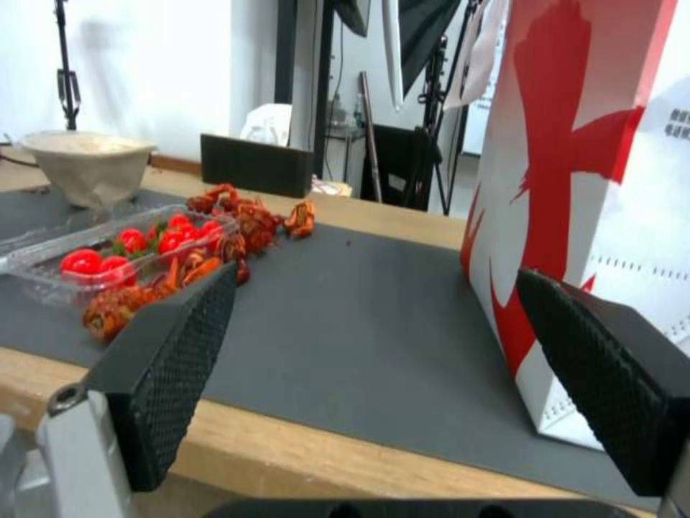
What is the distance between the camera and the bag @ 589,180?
About 0.203 metres.
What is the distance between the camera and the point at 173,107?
About 0.810 metres.
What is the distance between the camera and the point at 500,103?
About 0.331 metres.
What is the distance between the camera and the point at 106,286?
About 0.261 metres.
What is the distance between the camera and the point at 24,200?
About 0.503 metres.
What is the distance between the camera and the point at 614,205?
About 0.192 metres.
